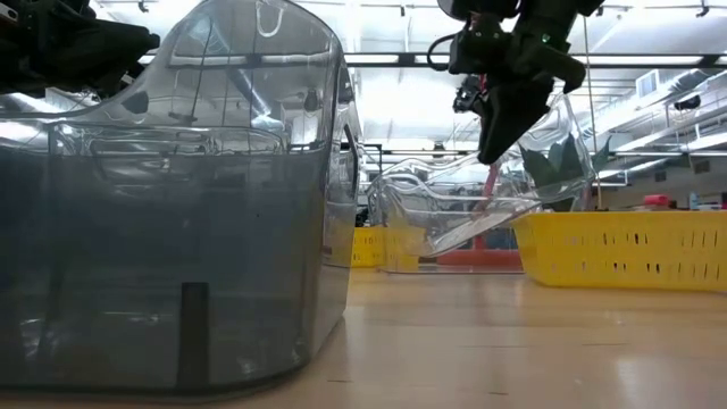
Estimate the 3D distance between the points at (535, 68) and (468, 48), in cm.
9.0
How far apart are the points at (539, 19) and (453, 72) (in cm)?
9.8
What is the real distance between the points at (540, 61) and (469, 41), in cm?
8.3
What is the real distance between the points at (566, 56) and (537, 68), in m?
0.026
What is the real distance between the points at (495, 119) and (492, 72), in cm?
7.3
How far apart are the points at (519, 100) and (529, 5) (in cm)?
11.2
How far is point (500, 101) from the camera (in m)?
0.380
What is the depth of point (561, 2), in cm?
38.0
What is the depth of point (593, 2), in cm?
39.8
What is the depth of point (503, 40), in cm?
37.6
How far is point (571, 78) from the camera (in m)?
0.318
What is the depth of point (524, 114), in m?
0.386
